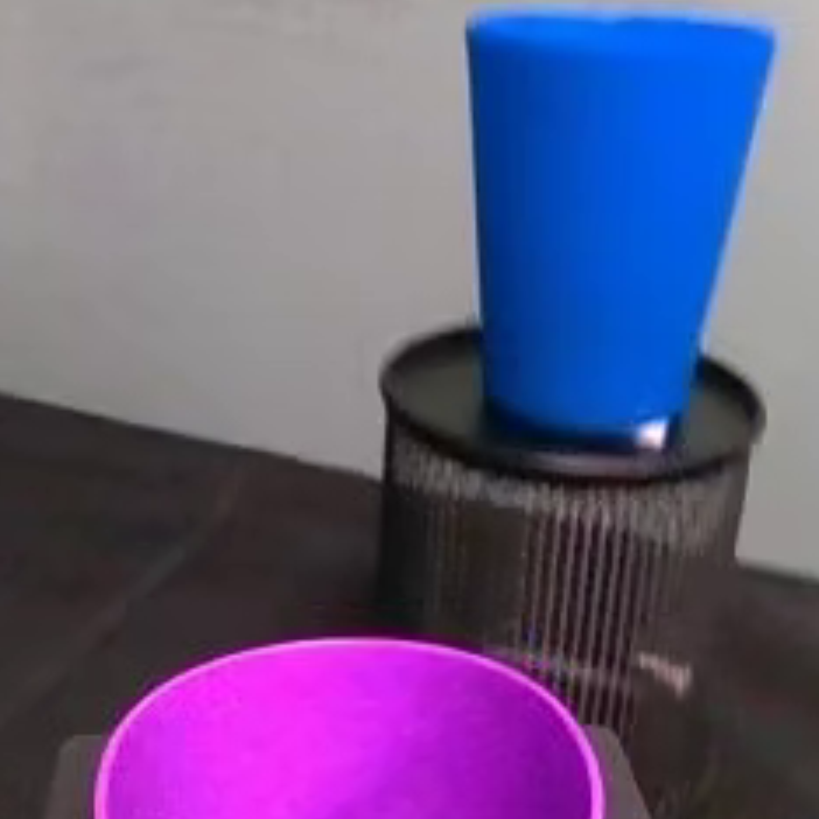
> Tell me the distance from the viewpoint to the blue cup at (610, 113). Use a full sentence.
Seen from the camera, the blue cup at (610, 113) lies at a depth of 259 mm.
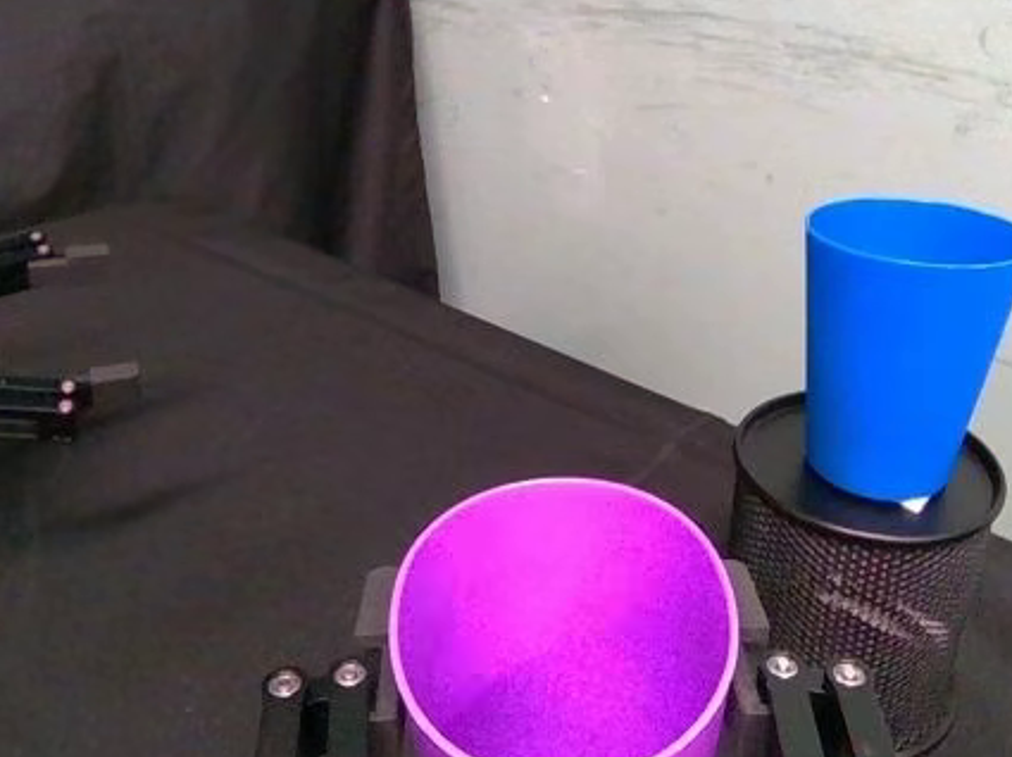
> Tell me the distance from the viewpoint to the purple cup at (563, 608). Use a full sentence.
Seen from the camera, the purple cup at (563, 608) lies at a depth of 171 mm.
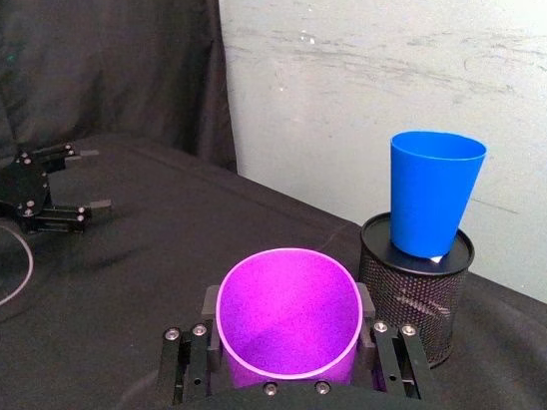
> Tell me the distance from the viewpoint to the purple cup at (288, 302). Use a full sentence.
Seen from the camera, the purple cup at (288, 302) lies at a depth of 168 mm.
